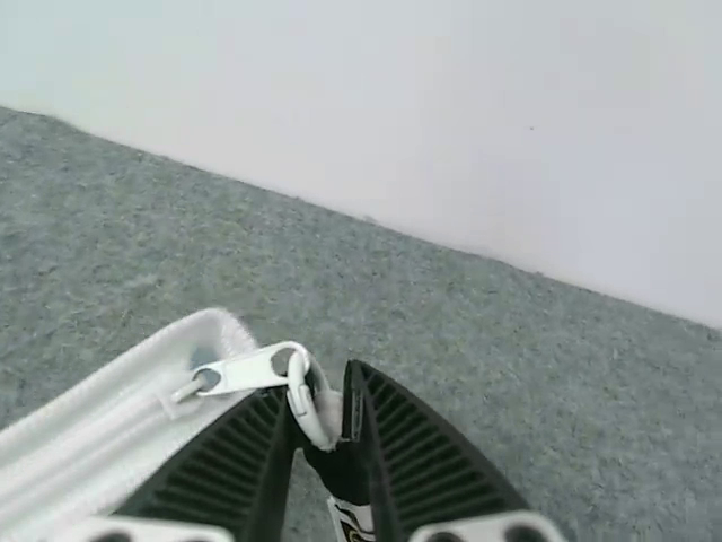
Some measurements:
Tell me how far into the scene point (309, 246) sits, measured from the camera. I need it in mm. Depth: 413 mm.
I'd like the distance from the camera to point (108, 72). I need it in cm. 39.8 cm.
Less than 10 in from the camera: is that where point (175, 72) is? No
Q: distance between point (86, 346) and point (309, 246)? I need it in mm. Somewhere around 173 mm.
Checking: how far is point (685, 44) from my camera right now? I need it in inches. Roughly 11.8 in from the viewpoint.
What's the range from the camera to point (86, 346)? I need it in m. The depth is 0.315 m.
